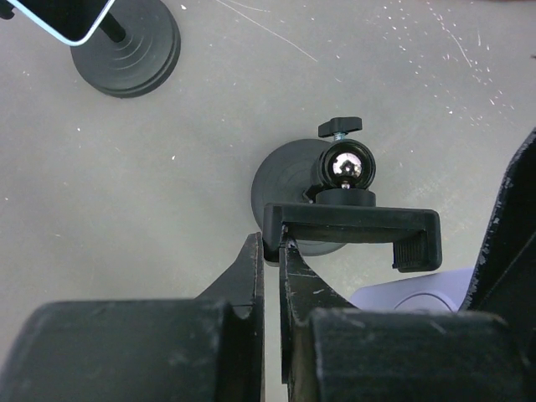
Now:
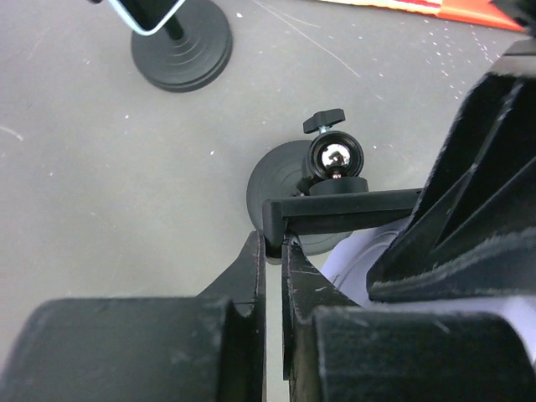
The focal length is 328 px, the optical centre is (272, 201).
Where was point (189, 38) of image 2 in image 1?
[132, 39]
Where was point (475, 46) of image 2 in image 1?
[430, 16]
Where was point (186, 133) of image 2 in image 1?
[143, 140]
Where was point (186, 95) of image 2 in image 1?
[138, 100]
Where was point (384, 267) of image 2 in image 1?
moved
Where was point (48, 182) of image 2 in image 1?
[6, 207]
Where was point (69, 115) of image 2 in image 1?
[17, 134]
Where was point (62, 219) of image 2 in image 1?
[26, 244]
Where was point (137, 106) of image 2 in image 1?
[88, 117]
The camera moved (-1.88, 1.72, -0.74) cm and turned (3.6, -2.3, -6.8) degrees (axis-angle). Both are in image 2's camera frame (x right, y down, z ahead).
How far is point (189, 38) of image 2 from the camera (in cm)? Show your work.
Same point in image 1: (132, 39)
Lens distortion: small
Without the rotation = (132, 39) rotated by (-3.6, 2.3, 6.8) degrees = (169, 52)
Disparity in x = 169 - 189 = -20 px
Pixels from centre = 169 - 272 = -103 px
Depth = (focal length · move right - pixels from centre · move ahead) / disparity = (328 · (-1.88) - (-103) · (-0.74)) / (-20) = (-616.64 - 76.22) / (-20) = -692.86 / (-20) = 34.6 cm
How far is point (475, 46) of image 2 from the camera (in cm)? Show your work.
Same point in image 1: (430, 16)
Lens distortion: small
Without the rotation = (430, 16) rotated by (-3.6, 2.3, 6.8) degrees = (461, 59)
Disparity in x = 461 - 475 = -14 px
Pixels from centre = 461 - 272 = 189 px
Depth = (focal length · move right - pixels from centre · move ahead) / disparity = (328 · (-1.88) - 189 · (-0.74)) / (-14) = (-616.64 - (-139.86)) / (-14) = -476.78 / (-14) = 34.1 cm
